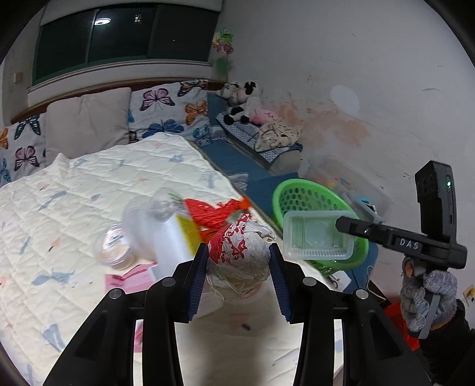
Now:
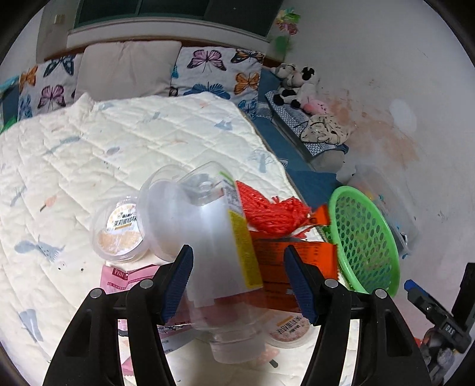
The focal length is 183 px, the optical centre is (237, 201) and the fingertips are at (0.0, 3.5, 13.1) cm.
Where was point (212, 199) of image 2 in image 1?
[171, 215]
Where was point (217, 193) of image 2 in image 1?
[172, 210]
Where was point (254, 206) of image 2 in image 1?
[201, 212]
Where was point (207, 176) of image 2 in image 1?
[162, 199]
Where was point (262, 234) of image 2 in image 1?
[211, 230]
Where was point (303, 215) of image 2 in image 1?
[240, 210]
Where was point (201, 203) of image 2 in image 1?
[165, 219]
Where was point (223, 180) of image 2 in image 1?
[172, 198]
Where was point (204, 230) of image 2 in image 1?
[168, 236]
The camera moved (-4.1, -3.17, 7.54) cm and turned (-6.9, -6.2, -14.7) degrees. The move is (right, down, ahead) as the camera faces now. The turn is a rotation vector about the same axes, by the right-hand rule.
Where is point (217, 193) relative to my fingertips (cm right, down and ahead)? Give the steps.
Same point in image 1: (172, 210)
Lens distortion: too large to triangulate
Depth by eye ≈ 14.4 cm
Right of the camera = (x - centre x) * depth / focal length = (217 - 237) * 14.4 / 183 = -1.6 cm
Down from the camera = (y - centre y) * depth / focal length = (193 - 201) * 14.4 / 183 = -0.6 cm
Offset = (right, down, depth) - fingertips = (-1.6, -0.6, 14.4) - (0.0, 3.5, 13.1) = (-1.6, -4.1, 1.3) cm
Between the fingers? no
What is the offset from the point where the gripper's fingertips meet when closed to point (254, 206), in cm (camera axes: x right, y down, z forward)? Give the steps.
Same point in image 1: (201, 212)
Lens distortion: small
Corrected for the turn = (201, 212) rotated by (6.9, 6.2, 14.7) degrees = (222, 183)
Parallax in x = 222 - 254 = -32 px
Pixels from centre = 222 - 237 = -15 px
Depth = (focal length * move right - pixels from centre * move ahead) / parallax = (183 * (-4.1) - (-15) * 7.54) / (-32) = (-750.3 - (-113.1)) / (-32) = -637.2 / (-32) = 19.9 cm
Right of the camera = (x - centre x) * depth / focal length = (254 - 237) * 19.9 / 183 = 1.8 cm
Down from the camera = (y - centre y) * depth / focal length = (206 - 201) * 19.9 / 183 = 0.5 cm
Offset = (right, down, depth) - fingertips = (1.8, 0.5, 19.9) - (0.0, 3.5, 13.1) = (1.8, -3.0, 6.8) cm
Between the fingers? no
